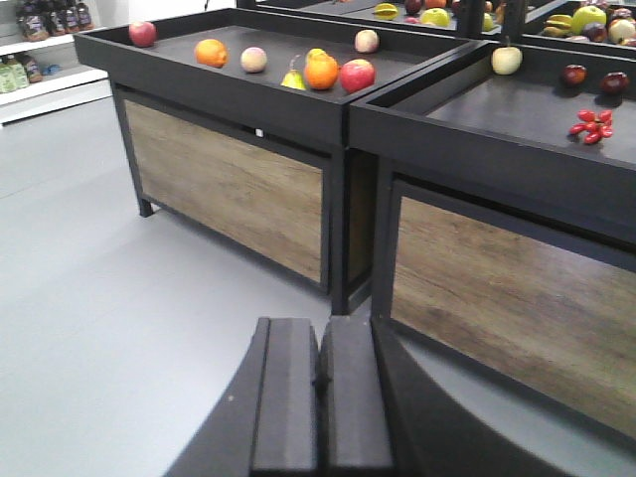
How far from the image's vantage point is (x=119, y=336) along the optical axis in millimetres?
1422

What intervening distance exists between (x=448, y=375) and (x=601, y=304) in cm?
49.4

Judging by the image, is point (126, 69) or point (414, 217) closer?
point (414, 217)

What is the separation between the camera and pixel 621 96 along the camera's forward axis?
1218 mm

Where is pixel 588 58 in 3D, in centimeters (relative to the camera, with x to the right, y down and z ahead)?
(71.8, -43.1, 130.5)

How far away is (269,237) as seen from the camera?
4.938ft

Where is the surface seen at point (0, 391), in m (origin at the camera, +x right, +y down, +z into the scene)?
(-0.793, 0.427, 1.237)

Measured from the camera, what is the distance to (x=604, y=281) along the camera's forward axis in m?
0.913

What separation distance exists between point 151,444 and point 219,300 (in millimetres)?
510

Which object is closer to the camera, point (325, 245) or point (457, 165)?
point (457, 165)

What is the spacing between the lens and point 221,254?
1.783 m

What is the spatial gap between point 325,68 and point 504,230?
61.2 centimetres

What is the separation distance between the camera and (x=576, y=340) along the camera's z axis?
1.001 metres

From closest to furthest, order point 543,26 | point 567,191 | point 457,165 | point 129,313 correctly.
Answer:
point 567,191
point 457,165
point 129,313
point 543,26

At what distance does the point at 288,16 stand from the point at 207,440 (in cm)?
196.3

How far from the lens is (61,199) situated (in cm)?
210.0

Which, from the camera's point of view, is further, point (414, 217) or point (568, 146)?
point (414, 217)

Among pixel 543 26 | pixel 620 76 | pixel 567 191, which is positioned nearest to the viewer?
pixel 567 191

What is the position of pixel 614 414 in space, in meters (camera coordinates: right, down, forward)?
(0.614, 0.400, 1.018)

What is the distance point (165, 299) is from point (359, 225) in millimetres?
679

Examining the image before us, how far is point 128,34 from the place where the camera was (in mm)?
1722

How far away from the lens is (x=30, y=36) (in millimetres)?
2727

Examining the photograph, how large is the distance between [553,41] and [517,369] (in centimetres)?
94.5
